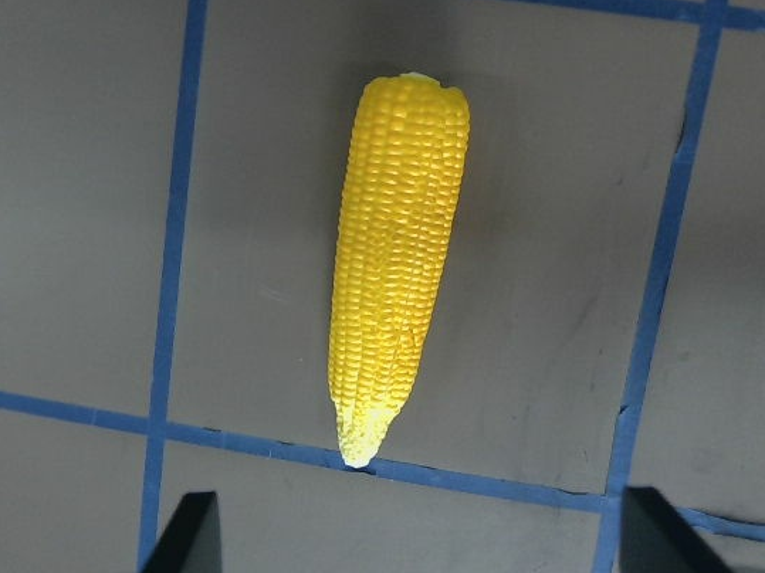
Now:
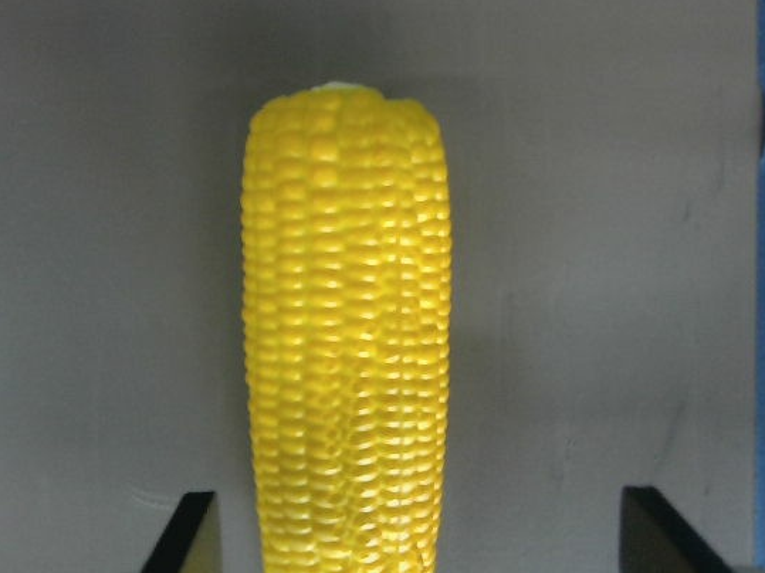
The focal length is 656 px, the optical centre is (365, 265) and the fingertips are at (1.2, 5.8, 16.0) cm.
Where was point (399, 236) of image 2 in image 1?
[431, 162]
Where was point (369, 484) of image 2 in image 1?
[392, 289]
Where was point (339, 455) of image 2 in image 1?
[379, 271]
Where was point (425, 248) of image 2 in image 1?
[444, 172]
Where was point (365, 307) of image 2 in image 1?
[406, 196]
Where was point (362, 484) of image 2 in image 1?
[388, 288]
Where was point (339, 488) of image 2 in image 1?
[376, 288]
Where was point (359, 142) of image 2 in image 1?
[418, 109]
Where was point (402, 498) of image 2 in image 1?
[408, 301]
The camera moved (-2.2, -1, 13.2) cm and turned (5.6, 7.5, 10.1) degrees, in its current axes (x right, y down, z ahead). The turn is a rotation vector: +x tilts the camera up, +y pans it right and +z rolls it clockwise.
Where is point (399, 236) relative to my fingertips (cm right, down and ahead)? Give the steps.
Same point in image 1: (431, 162)
Lens distortion: small
Corrected for the turn = (431, 162) rotated by (-5.6, -7.5, -10.1) degrees = (332, 225)
Disparity in x = 332 - 399 = -67 px
Pixels from centre = 332 - 365 = -33 px
Depth = (focal length * move right - pixels from centre * move ahead) / disparity = (656 * (-2.2) - (-33) * 13.2) / (-67) = (-1443.2 - (-435.6)) / (-67) = -1007.6 / (-67) = 15.0 cm
Right of the camera = (x - centre x) * depth / focal length = (399 - 365) * 15.0 / 656 = 0.8 cm
Down from the camera = (y - centre y) * depth / focal length = (236 - 265) * 15.0 / 656 = -0.7 cm
Offset = (right, down, depth) - fingertips = (0.8, -0.7, 15.0) - (1.2, 5.8, 16.0) = (-0.4, -6.5, -1.0) cm
Between the fingers? no
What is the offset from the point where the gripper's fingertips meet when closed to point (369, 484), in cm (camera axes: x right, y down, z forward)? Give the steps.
Same point in image 1: (392, 289)
Lens distortion: small
Corrected for the turn = (392, 289) rotated by (-5.6, -7.5, -10.1) degrees = (316, 356)
Disparity in y = 356 - 484 = -128 px
Pixels from centre = 356 - 265 = 91 px
Depth = (focal length * move down - pixels from centre * move ahead) / disparity = (656 * (-1) - 91 * 13.2) / (-128) = (-656 - 1201.2) / (-128) = -1857.2 / (-128) = 14.5 cm
Right of the camera = (x - centre x) * depth / focal length = (369 - 365) * 14.5 / 656 = 0.1 cm
Down from the camera = (y - centre y) * depth / focal length = (484 - 265) * 14.5 / 656 = 4.8 cm
Offset = (right, down, depth) - fingertips = (0.1, 4.8, 14.5) - (1.2, 5.8, 16.0) = (-1.1, -1.0, -1.5) cm
Between the fingers? maybe
